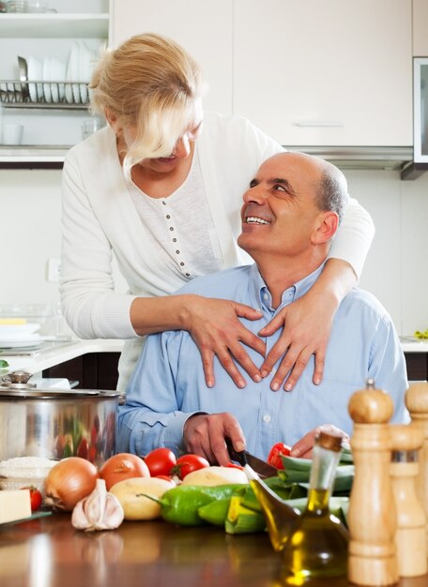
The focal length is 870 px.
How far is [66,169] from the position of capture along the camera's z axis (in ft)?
6.77

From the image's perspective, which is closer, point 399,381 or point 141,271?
point 399,381

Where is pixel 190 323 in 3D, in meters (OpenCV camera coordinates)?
(-0.05, 0.06, 1.72)

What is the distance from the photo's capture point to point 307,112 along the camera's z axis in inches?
137

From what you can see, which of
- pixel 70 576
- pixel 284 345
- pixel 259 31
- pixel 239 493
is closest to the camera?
pixel 70 576

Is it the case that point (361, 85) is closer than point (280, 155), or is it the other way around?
point (280, 155)

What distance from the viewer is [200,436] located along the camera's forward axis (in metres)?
1.47

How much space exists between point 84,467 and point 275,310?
36.3 inches

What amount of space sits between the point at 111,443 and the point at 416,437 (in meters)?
0.53

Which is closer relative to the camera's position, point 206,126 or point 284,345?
point 284,345

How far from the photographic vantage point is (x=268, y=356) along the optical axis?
66.7 inches

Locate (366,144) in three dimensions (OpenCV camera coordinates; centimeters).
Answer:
(61, -60, 348)

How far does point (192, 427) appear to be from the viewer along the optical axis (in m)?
1.52

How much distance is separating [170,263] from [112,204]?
0.64 ft

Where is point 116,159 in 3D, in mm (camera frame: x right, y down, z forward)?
(-232, -319, 2070)

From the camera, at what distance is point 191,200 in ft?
6.71

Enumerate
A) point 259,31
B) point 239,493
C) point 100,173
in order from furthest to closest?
point 259,31 > point 100,173 > point 239,493

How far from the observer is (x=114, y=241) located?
6.81 feet

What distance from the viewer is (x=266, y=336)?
5.64 ft

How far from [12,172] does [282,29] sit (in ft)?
4.46

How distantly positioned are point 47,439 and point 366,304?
94 cm

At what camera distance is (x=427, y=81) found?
3494 mm

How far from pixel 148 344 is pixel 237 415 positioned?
0.26 m
